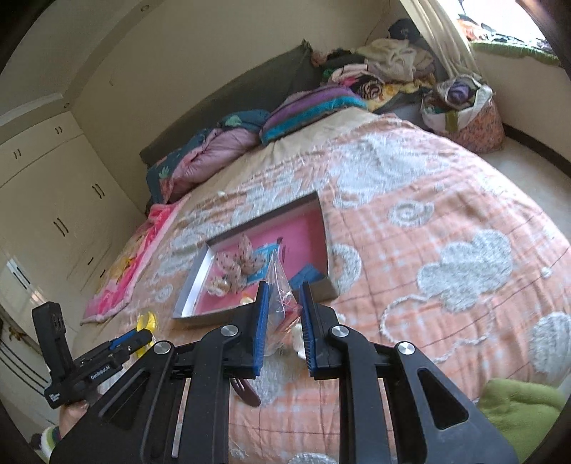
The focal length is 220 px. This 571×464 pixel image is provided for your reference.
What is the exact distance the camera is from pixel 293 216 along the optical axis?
456 mm

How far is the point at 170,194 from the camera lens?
1371 mm

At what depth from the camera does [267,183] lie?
71.2cm

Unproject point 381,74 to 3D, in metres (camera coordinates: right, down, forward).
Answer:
(0.709, -1.159, 1.158)

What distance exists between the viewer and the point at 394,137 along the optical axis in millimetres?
517

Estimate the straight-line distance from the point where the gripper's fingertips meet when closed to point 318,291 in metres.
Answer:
0.143

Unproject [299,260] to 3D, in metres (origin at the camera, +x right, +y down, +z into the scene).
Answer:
(0.025, 0.043, 0.354)

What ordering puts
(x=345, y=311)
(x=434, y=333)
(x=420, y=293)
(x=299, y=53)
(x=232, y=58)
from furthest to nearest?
(x=232, y=58) > (x=299, y=53) > (x=345, y=311) > (x=420, y=293) > (x=434, y=333)

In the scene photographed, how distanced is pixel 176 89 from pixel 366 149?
230.4cm

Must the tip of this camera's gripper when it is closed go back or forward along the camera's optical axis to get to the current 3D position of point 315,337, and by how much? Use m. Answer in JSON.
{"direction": "back", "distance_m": 0.056}

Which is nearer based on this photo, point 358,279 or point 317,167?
point 358,279

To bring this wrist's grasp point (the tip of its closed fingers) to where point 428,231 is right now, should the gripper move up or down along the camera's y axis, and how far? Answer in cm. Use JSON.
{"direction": "up", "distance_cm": 4.1}

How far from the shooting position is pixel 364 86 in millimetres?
1202

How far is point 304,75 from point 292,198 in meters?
1.726

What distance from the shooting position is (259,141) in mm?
1357

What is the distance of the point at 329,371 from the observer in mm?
62

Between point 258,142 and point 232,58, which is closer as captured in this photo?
point 258,142

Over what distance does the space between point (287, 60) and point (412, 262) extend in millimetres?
2125

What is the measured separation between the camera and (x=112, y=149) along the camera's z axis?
206.6cm

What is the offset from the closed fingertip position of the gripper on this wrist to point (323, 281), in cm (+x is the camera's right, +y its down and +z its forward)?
(4.6, 2.0, 12.4)

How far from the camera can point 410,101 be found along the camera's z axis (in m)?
1.190

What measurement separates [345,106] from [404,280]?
1.129 meters

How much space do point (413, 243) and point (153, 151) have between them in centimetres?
261.7

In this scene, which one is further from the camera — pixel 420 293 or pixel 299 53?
pixel 299 53

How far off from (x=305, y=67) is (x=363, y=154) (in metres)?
1.666

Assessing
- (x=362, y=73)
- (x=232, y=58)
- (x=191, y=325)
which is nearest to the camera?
(x=191, y=325)

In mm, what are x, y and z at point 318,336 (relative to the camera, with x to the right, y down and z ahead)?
(13, 37, 73)
